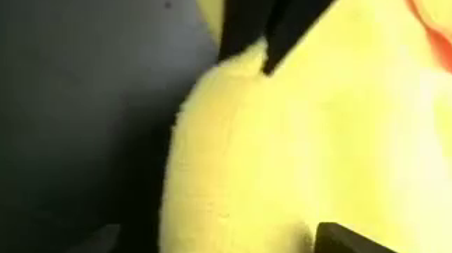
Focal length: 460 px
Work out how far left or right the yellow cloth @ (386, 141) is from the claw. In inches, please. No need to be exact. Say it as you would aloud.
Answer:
right: two inches
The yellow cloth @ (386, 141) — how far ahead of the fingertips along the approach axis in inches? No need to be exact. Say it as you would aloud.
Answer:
two inches
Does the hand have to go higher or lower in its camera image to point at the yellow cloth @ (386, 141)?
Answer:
up
